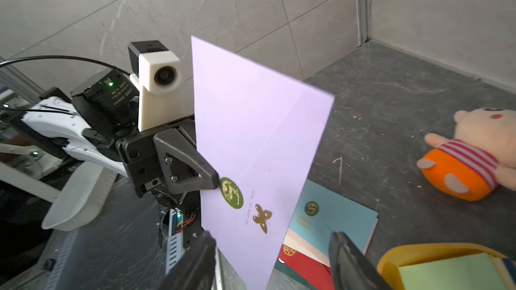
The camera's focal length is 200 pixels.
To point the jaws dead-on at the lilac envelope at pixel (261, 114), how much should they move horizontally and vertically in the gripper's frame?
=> The gripper should go 0.4in left and 1.6in up.
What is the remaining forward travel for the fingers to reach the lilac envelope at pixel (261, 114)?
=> About 1.8in along the axis.
